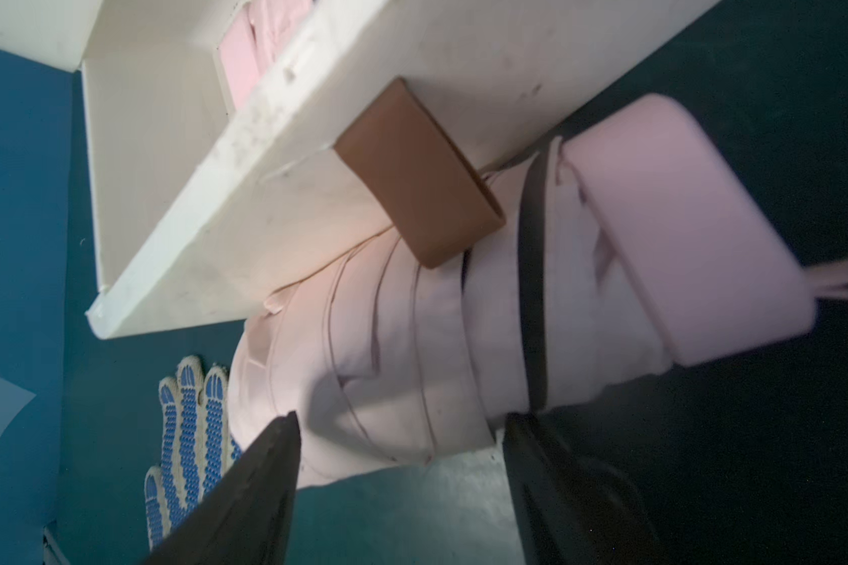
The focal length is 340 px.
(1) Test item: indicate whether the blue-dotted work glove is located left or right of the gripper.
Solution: Going by the photo, left.
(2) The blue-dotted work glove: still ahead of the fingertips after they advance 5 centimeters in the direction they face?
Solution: yes
